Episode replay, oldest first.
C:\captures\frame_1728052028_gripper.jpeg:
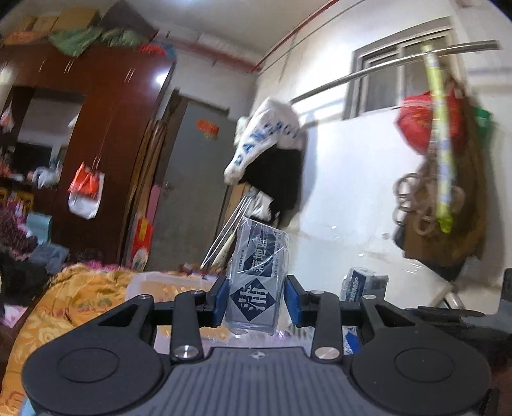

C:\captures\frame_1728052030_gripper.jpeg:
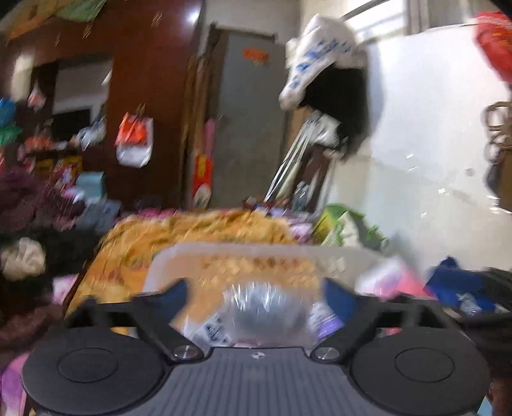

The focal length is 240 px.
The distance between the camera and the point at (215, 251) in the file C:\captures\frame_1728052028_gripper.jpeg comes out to 1.99 m.
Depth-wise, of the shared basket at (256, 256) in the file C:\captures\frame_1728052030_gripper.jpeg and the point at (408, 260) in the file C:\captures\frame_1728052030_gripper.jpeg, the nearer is the shared basket at (256, 256) in the file C:\captures\frame_1728052030_gripper.jpeg.
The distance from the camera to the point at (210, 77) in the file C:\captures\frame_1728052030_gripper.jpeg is 2.18 m.
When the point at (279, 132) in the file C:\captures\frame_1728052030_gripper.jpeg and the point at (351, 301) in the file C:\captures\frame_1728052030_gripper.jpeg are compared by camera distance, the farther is the point at (279, 132) in the file C:\captures\frame_1728052030_gripper.jpeg.
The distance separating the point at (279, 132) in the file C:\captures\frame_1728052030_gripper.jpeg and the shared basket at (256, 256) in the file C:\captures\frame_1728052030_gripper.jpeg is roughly 2.49 m.
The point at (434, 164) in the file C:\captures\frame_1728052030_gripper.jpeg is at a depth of 0.69 m.
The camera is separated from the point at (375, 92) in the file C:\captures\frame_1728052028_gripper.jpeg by 1.09 m.
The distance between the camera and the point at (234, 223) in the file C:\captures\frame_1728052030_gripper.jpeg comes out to 1.15 m.
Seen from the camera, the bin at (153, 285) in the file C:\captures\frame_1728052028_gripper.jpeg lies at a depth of 0.34 m.
